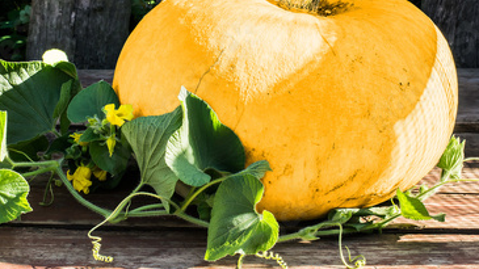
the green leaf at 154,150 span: 0.094 meters.
